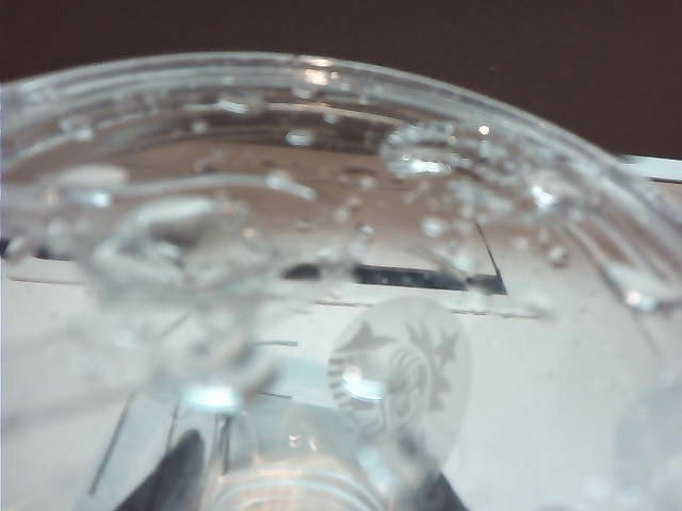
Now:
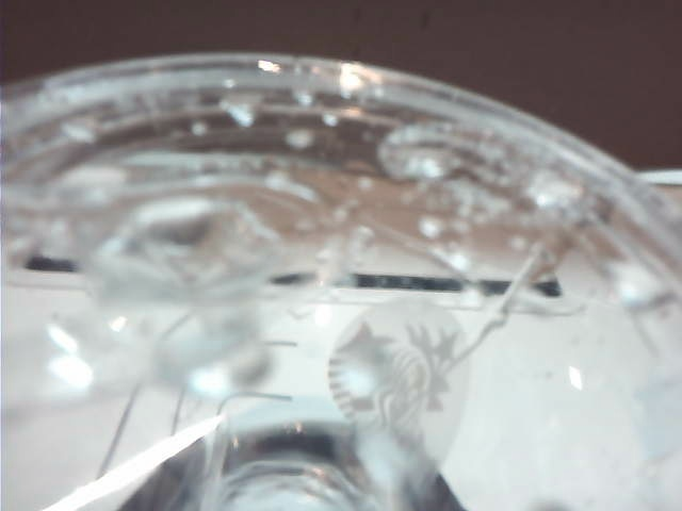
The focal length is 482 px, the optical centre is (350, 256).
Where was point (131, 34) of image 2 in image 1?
out of view
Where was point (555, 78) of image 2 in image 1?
[498, 23]
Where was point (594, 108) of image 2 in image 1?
[541, 68]
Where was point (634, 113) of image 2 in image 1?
[586, 78]
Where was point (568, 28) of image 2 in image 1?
out of view
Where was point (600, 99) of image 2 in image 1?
[548, 57]
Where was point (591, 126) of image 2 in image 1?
[537, 92]
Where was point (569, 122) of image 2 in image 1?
[512, 86]
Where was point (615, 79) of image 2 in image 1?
[567, 31]
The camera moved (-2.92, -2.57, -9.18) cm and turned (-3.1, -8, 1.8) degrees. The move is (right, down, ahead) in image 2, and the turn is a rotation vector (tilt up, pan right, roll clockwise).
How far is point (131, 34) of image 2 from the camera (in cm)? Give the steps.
In image 1: out of view, so can't triangulate
Depth by eye ≈ 35.8 cm
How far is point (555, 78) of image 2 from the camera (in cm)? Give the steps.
In image 1: (498, 23)
Lens distortion: small
Corrected for the turn = (498, 23) rotated by (3.1, 8, -1.8) degrees = (573, -30)
Disparity in y = -30 - 78 = -108 px
Pixels from centre = -30 - 256 = -286 px
Depth = (focal length × move down - pixels from centre × move ahead) / disparity = (482 × (-2.57) - (-286) × (-9.18)) / (-108) = (-1238.74 - 2625.48) / (-108) = -3864.22 / (-108) = 35.8 cm
